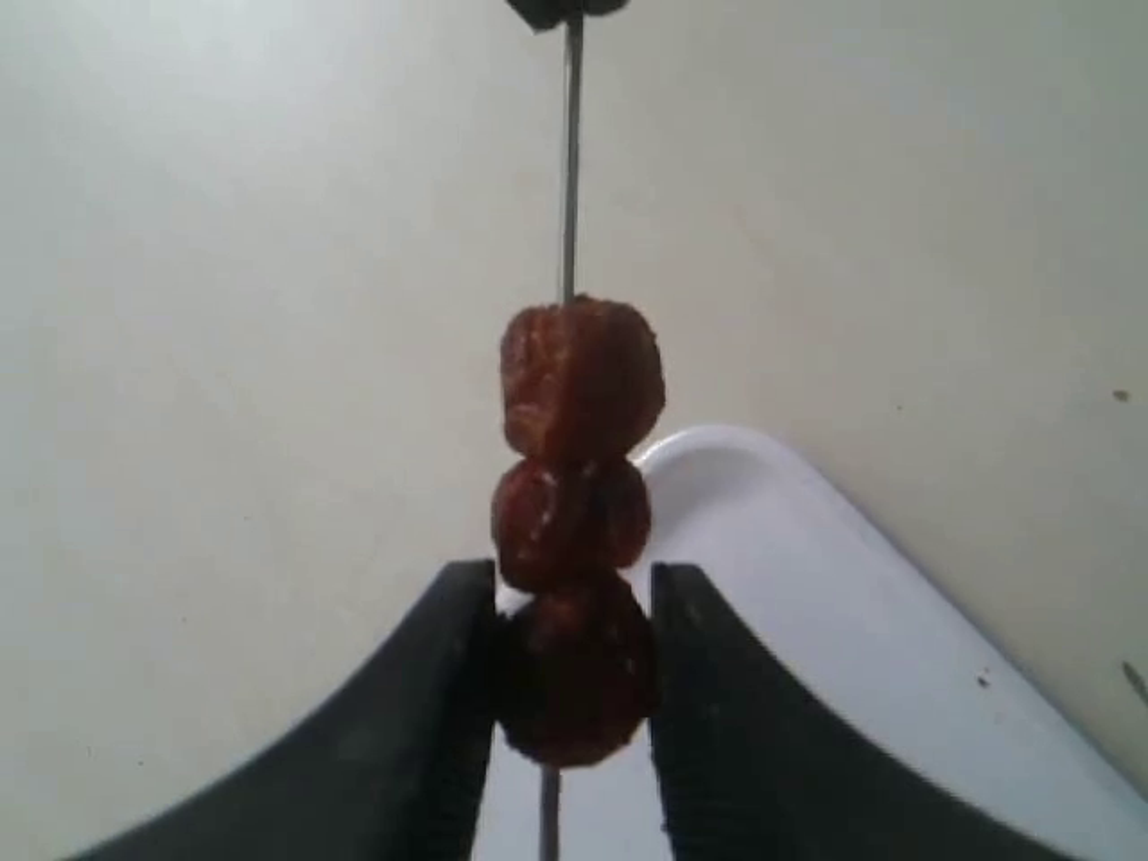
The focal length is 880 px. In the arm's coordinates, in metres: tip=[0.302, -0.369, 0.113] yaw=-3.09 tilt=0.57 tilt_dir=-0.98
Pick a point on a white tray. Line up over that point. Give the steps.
White tray: pixel (851, 617)
Spot straight below the gripper: (583, 626)
Gap right in the image ≈ 0.033 m
Gap up in the image ≈ -0.013 m
Image right, in the arm's axes = (cos(yaw), sin(yaw)) = (cos(-3.09), sin(-3.09)) = (-0.999, -0.052)
Image up, in the arm's axes = (-sin(yaw), cos(yaw)) = (0.052, -0.999)
Move = gap right · image right + gap up · image up = 0.033 · (-0.999, -0.052) + (-0.013) · (0.052, -0.999) = (-0.034, 0.011) m
Target = tip + move = (0.302, -0.369) + (-0.034, 0.011) = (0.268, -0.358) m
Length of the move = √((-0.034)² + 0.011²) = 0.036 m
Already lined up (within 0.02 m)? 0.036 ≥ 0.02, so no
